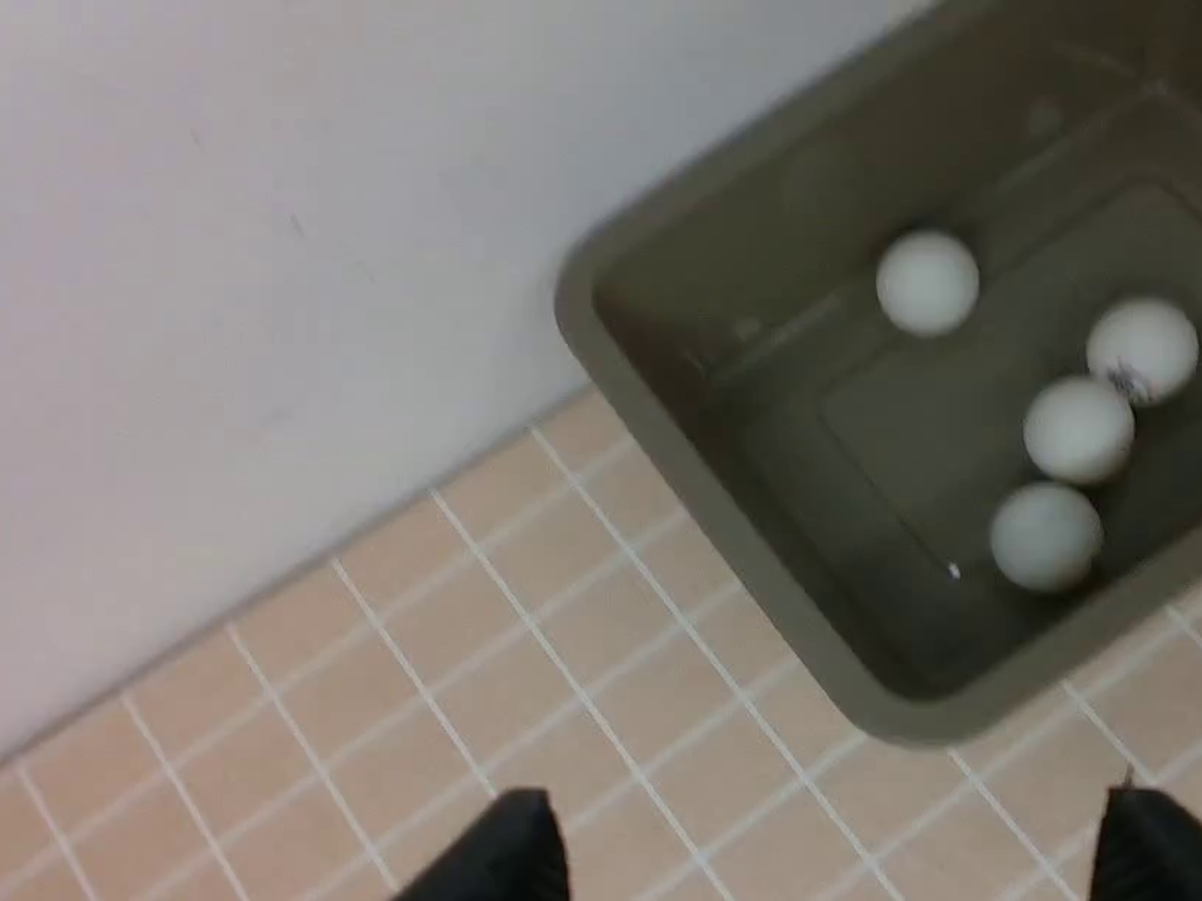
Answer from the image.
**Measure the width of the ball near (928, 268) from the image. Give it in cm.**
Maybe 4 cm.

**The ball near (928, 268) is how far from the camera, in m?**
I'd say 0.51 m.

